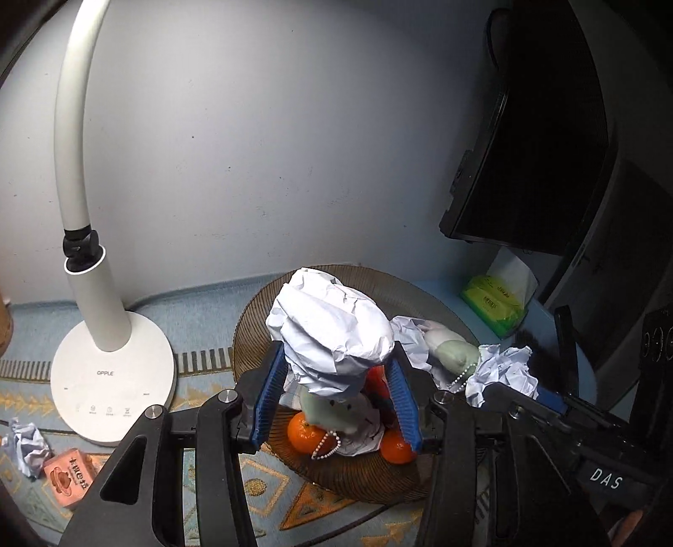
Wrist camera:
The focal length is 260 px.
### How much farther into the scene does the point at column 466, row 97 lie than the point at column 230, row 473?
About 22.4 centimetres.

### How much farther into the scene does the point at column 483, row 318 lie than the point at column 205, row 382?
About 23.0 centimetres.

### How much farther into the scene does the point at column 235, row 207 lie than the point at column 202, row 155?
About 5.1 centimetres.

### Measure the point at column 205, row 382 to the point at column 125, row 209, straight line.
About 19.5 centimetres.

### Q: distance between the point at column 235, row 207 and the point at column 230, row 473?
About 25.7 centimetres.

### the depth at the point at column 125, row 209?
About 19.2 centimetres.

